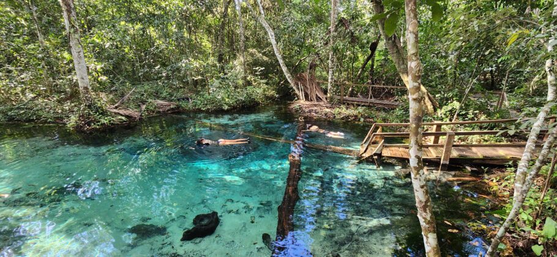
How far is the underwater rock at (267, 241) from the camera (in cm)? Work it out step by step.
Endpoints: (265, 233), (270, 250)
True size: about 32.5 cm
Size in pixels = sqrt((270 - 265)^2 + (250 - 233)^2) = 18 px
Focal length: about 230 px
Depth = focal length * true size / size in pixels = 230 * 32.5 / 18 = 415.3 cm
